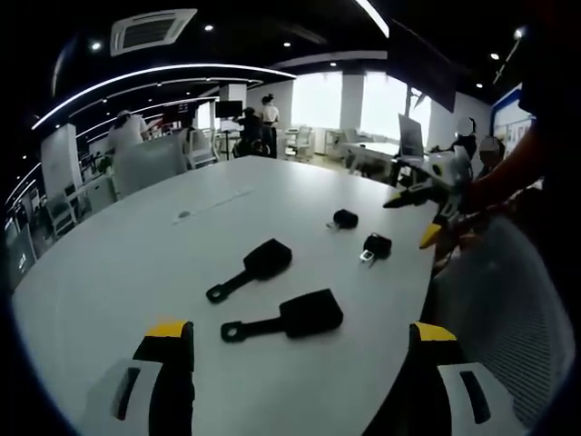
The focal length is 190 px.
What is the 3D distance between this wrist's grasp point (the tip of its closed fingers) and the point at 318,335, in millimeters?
134

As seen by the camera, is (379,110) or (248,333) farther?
(379,110)

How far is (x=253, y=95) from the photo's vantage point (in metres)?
5.141

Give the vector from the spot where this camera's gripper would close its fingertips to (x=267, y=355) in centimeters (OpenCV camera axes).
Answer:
(-4.2, 9.3, 8.1)

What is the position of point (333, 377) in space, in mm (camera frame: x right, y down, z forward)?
(40, 170, 174)

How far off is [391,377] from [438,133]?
4648 millimetres

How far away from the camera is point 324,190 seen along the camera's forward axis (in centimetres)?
64.4

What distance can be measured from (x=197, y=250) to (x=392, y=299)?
1.236ft

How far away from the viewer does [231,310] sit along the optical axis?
0.819 ft

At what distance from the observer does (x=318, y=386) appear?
0.540ft

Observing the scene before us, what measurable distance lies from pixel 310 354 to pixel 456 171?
360 mm

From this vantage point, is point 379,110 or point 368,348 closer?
point 368,348

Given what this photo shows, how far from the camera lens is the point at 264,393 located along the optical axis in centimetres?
15.4

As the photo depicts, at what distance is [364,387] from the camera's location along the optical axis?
159 mm

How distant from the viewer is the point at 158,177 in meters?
0.837

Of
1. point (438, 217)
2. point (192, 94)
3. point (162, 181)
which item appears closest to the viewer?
point (438, 217)

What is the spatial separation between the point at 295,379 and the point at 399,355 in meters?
0.138

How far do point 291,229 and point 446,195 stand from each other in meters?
0.338

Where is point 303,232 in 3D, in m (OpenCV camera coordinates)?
(0.010, 0.002, 0.424)

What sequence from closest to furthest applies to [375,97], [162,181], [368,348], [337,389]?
[337,389] → [368,348] → [162,181] → [375,97]

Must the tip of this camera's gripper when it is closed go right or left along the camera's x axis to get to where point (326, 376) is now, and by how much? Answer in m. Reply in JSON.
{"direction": "right", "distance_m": 0.028}

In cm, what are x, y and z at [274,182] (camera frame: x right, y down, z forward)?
(-9.2, -18.4, 69.8)

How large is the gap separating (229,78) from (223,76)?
18.8 centimetres

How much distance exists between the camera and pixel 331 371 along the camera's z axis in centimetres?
18.1

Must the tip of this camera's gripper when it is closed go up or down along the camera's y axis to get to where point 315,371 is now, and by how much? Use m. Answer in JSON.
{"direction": "down", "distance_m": 0.106}

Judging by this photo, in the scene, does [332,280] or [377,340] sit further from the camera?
[332,280]

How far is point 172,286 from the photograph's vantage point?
0.893 feet
